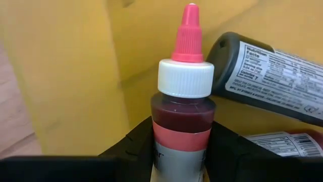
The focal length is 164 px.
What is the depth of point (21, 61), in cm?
10.7
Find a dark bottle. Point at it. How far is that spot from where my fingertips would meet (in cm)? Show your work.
Where the fingertips would meet: pixel (178, 121), depth ~ 11.0 cm
Dark bottle: pixel (272, 75), depth ~ 7.8 cm
Ahead = object depth - fingertip depth = 7.8 - 11.0 = -3.2 cm
Right of the fingertips ~ 4.3 cm
Down from the fingertips ~ -2.7 cm
Straight-line distance = sqrt(ahead**2 + right**2 + down**2) = sqrt((-3.2)**2 + 4.3**2 + (-2.7)**2) = 6.0 cm
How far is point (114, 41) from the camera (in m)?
0.106
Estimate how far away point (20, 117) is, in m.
0.117
